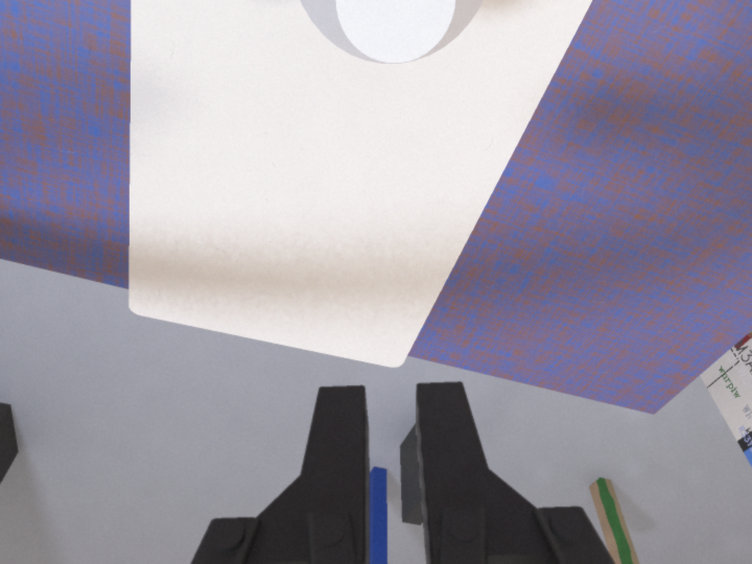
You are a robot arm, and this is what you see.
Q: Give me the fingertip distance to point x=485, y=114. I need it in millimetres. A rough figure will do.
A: about 269 mm
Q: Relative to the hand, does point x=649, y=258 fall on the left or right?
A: right
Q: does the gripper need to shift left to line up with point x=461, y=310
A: no
